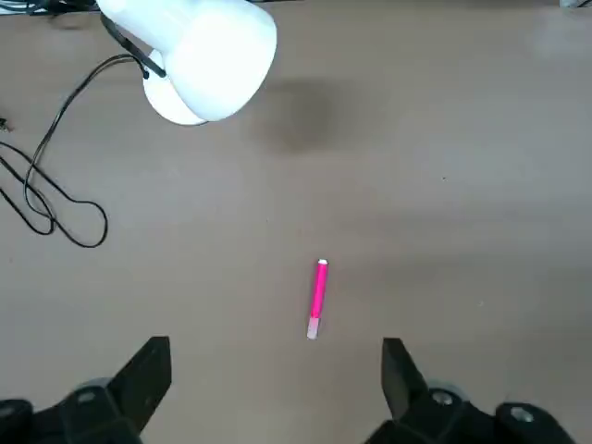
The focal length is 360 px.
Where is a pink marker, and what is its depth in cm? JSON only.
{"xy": [324, 265], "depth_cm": 58.6}
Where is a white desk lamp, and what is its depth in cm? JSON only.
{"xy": [215, 45], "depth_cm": 28.8}
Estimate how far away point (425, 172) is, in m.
0.589
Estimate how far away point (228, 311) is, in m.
0.601
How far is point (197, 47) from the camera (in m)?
0.287
